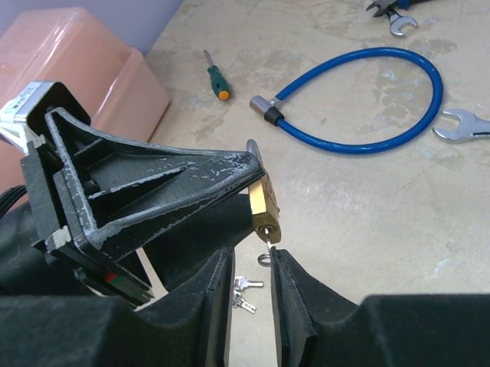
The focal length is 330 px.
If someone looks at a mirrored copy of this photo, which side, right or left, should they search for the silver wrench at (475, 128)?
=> left
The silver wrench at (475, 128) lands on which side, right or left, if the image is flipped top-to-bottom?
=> right
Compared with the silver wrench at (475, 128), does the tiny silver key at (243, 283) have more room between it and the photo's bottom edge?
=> no
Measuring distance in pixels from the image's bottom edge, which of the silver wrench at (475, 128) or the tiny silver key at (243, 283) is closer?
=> the tiny silver key
